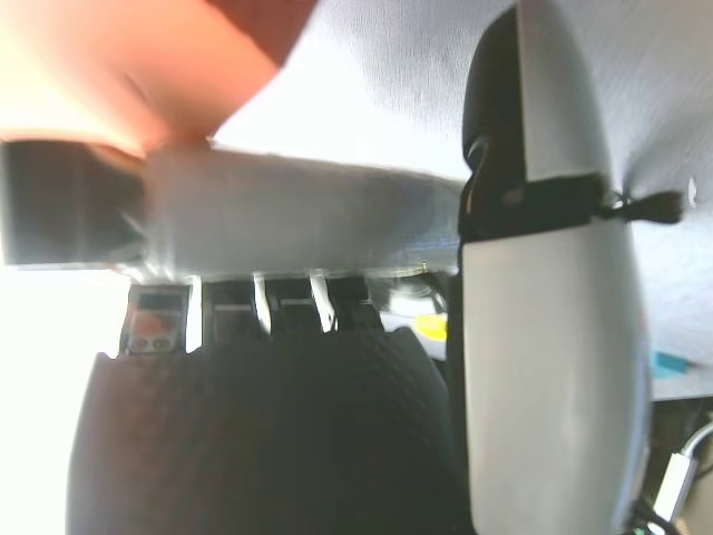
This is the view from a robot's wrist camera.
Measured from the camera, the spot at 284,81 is 18.7 centimetres away.
